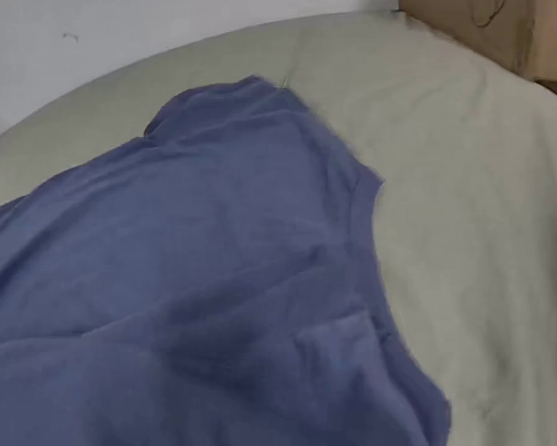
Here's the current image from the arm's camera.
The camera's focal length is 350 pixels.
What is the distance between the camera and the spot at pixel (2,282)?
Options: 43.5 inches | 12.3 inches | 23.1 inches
12.3 inches
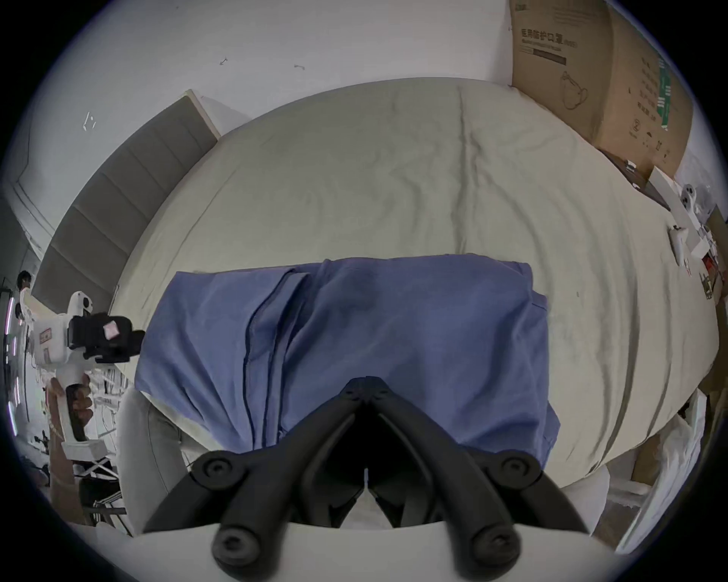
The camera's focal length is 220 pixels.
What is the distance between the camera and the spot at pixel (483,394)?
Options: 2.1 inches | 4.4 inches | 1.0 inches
4.4 inches
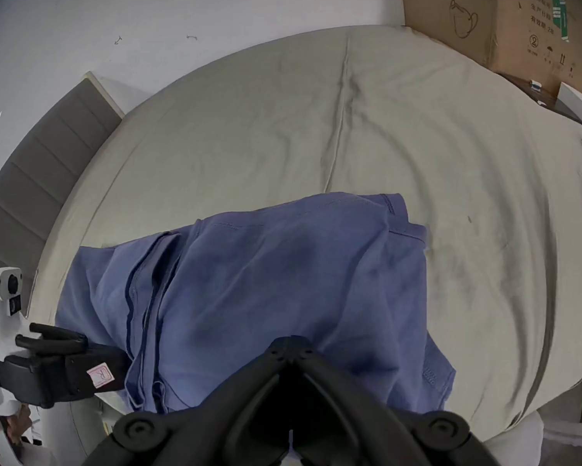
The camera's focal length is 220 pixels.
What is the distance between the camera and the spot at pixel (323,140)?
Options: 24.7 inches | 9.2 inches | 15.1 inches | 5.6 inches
9.2 inches
